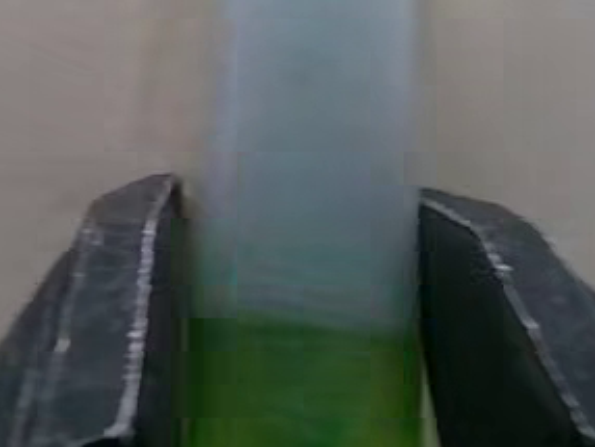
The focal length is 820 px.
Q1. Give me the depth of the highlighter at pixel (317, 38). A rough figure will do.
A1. 9 cm

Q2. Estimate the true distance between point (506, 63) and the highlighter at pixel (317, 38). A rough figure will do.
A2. 3 cm

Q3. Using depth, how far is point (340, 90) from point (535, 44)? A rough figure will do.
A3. 4 cm

